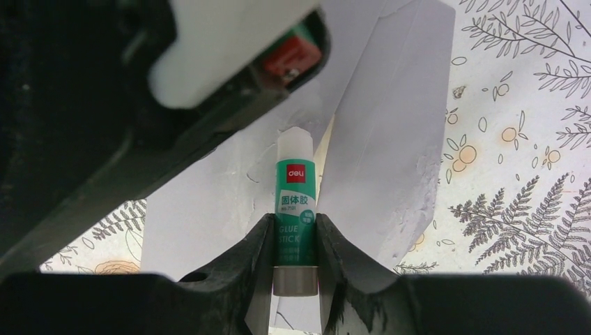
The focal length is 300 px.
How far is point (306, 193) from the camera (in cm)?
13.2
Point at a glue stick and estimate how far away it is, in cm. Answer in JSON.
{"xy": [296, 262], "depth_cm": 11.9}
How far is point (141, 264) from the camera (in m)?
0.190
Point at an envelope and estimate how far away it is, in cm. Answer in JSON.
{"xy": [376, 199], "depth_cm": 17.9}
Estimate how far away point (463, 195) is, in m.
0.180
